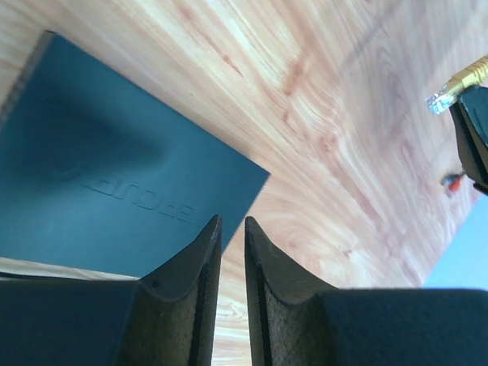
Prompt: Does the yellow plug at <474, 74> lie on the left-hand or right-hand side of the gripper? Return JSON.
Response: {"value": "right"}

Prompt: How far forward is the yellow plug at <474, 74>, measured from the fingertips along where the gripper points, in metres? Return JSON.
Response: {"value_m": 0.081}

